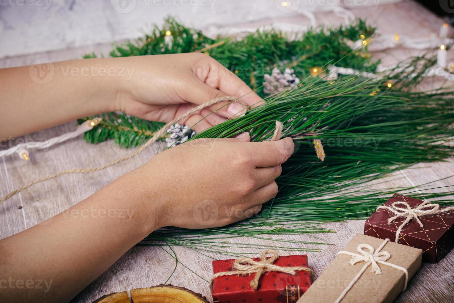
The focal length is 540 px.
- From this vantage point, how far off is the white-tipped pine cone at (279, 81)?
(A) 13.4 cm
(B) 26.5 cm
(C) 52.5 cm
(D) 6.8 cm
- C
